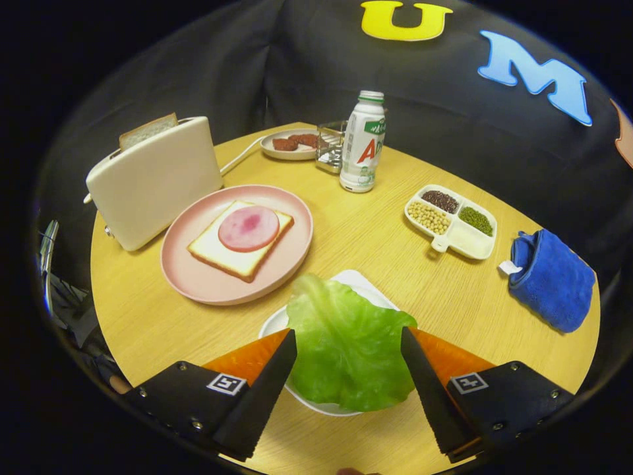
> Figure out whether the spot at pixel (237, 117) or the spot at pixel (359, 237) is nearer the camera. Reply in plain English.
I'd say the spot at pixel (359, 237).
> Say the depth of the spot at pixel (446, 280). (in cm) Reply in plain English.
Depth: 24.7 centimetres.
> Kindly provide the distance between the spot at pixel (446, 280) and the spot at pixel (501, 121). (in cm) Reply in plain English.
Close to 52.1 centimetres.
> 10 centimetres: is the spot at pixel (172, 235) farther than that from the camera? Write 1 for yes and 0 for no.
1
> Let me know the depth of the spot at pixel (368, 119). (in cm) Reply in plain English.
Close to 28.4 centimetres.
